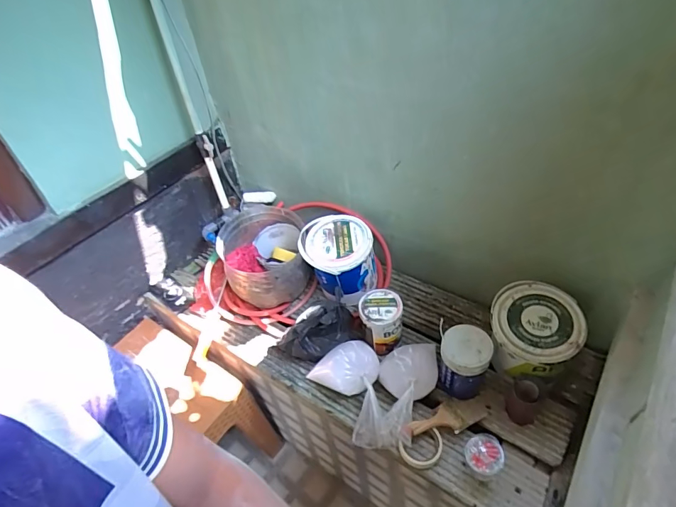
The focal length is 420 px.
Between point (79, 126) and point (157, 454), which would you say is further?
point (79, 126)

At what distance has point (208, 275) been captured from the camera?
1234 mm

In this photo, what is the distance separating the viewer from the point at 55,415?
0.247 meters

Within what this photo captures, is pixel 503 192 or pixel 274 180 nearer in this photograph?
pixel 503 192

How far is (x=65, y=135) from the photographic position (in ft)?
3.437

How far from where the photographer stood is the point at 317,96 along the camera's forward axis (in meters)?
1.173

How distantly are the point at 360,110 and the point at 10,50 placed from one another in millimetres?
874

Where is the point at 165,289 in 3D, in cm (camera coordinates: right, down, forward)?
(-53.4, 11.1, 129.9)

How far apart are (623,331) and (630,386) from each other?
0.503 ft

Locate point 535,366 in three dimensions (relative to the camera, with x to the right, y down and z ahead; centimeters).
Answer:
(42.2, 24.0, 89.4)

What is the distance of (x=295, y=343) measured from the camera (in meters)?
1.073

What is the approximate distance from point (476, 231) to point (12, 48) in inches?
48.70

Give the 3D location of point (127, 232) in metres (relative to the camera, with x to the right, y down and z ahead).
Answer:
(-0.593, -0.059, 1.180)

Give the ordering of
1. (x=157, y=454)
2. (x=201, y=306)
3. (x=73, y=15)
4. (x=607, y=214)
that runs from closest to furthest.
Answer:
1. (x=157, y=454)
2. (x=607, y=214)
3. (x=73, y=15)
4. (x=201, y=306)

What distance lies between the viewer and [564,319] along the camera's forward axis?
896 millimetres

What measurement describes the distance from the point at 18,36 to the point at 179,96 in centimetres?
37.9

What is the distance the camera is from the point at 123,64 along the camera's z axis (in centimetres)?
109.1

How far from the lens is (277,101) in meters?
1.252

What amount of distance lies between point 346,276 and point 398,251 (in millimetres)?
208

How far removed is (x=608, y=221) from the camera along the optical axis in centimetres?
84.2

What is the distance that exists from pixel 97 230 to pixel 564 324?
45.21 inches

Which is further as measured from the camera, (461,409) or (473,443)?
(461,409)

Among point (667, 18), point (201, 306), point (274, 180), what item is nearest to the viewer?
point (667, 18)
